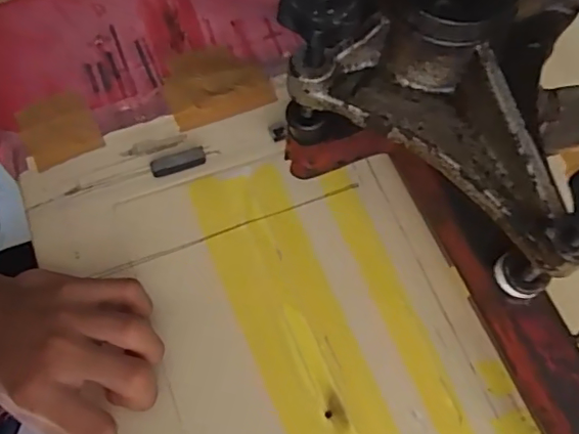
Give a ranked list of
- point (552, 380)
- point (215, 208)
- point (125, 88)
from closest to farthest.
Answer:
point (552, 380) → point (215, 208) → point (125, 88)

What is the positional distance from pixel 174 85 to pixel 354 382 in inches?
9.38

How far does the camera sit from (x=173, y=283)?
0.351 m

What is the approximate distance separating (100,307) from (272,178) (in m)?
0.137

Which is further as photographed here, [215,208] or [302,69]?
[215,208]

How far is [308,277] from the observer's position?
1.169 feet

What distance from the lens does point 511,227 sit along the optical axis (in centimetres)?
24.9

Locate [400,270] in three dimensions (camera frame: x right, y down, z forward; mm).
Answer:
(71, 34, 364)

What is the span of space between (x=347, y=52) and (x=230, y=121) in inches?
5.87

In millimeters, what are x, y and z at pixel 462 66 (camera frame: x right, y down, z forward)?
(78, -68, 255)

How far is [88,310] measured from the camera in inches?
12.40

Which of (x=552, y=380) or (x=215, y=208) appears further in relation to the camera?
(x=215, y=208)

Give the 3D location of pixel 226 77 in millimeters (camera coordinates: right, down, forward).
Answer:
(-46, -102, 415)

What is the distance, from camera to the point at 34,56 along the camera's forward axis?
0.420m

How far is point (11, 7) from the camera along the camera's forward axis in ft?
1.437

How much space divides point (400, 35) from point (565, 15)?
0.332ft

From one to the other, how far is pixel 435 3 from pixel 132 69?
0.249 meters

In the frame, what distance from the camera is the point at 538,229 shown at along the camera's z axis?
0.792 ft

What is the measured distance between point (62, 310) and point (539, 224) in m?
0.249

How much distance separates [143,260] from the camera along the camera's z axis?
355 mm

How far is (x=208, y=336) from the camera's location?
1.108ft

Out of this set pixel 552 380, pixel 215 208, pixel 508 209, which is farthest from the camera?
pixel 215 208
